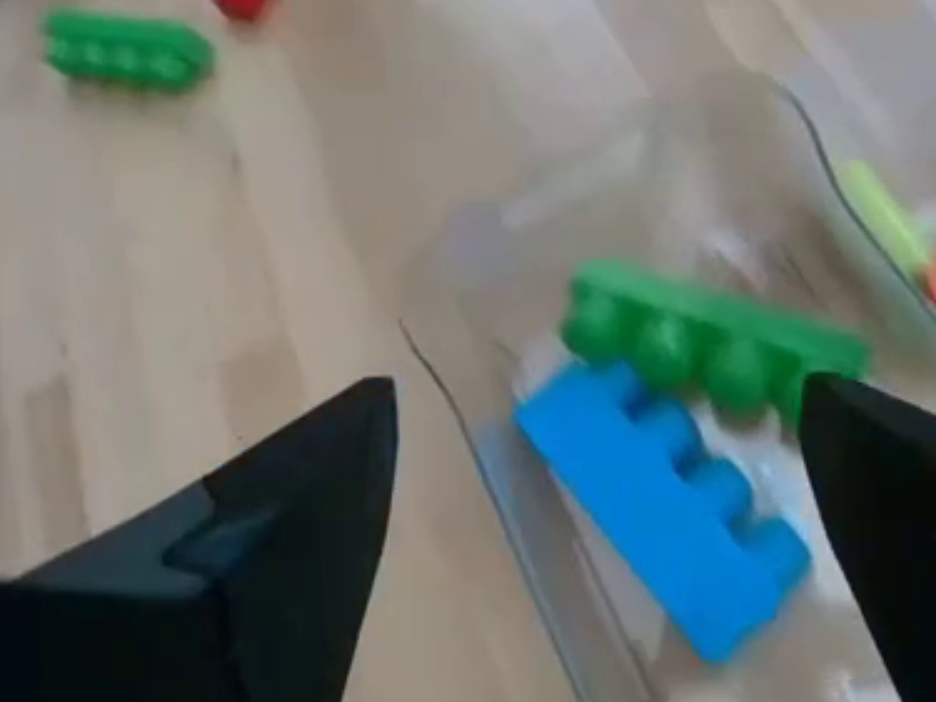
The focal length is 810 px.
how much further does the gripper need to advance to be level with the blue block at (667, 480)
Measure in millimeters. About 186 millimeters, forward only.
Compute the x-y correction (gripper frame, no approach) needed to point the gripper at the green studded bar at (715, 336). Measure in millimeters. You'd move 68 millimeters to the right and 80 millimeters down.
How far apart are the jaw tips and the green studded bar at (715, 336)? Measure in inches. Something like 9.3 inches.
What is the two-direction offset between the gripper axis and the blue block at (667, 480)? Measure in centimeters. The in-plane displacement from the gripper axis to the blue block at (667, 480) amounts to 4.7 centimeters to the right and 13.3 centimeters down.
